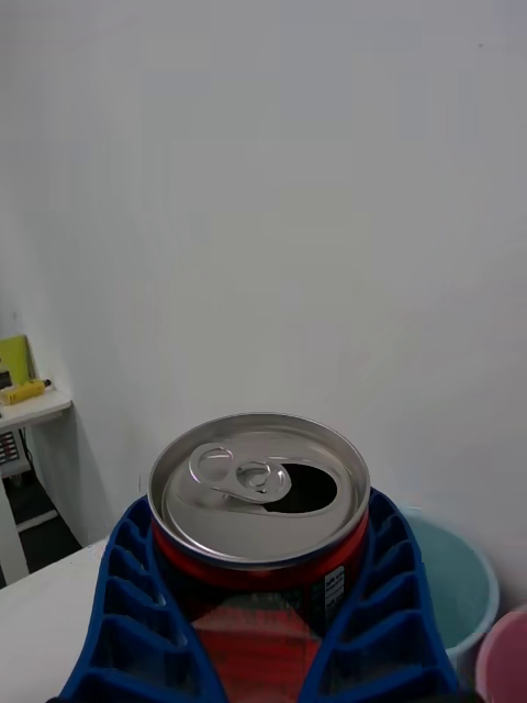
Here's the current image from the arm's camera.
[request] How far away does the spot at <215, 115> sit from the point where this was shot? Measure in inches. Reply in plain English.
[reply] 20.6 inches, roughly.
[request] What's the camera depth reading for the spot at <119, 391>? Measure in inches. Reply in plain English.
[reply] The spot at <119, 391> sits about 42.3 inches away.
[request] Which of the spot at <74, 237> and the spot at <27, 218> is the camera farther from? Reply in plain English.
[reply] That would be the spot at <27, 218>.
[request] Guess how far the spot at <130, 54> is from the lens. Measure in inches. Reply in plain English.
[reply] Roughly 25.9 inches.
[request] So how far away from us is the spot at <338, 344> in this picture? Measure in inches. Reply in plain English.
[reply] The depth is 17.6 inches.
[request] How far does the camera sit from the spot at <286, 70>? Measure in inches. Reply in plain English.
[reply] It's 16.6 inches away.
